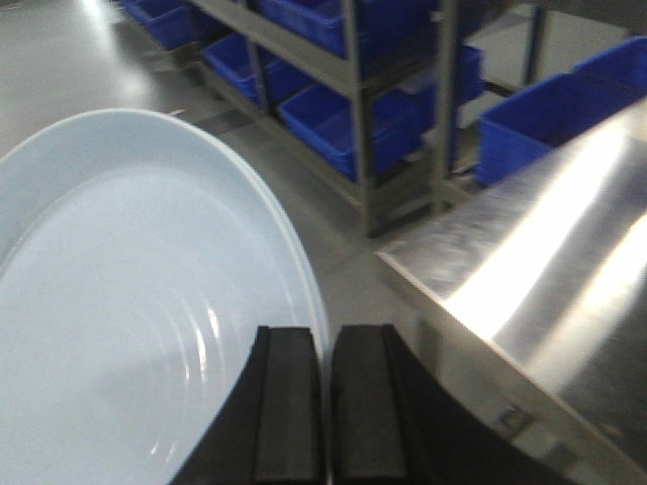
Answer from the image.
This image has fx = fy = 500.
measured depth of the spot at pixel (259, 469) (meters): 0.072
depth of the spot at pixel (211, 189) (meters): 0.167
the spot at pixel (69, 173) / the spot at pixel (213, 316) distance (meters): 0.081
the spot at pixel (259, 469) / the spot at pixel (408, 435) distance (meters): 0.023
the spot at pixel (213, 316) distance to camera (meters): 0.166
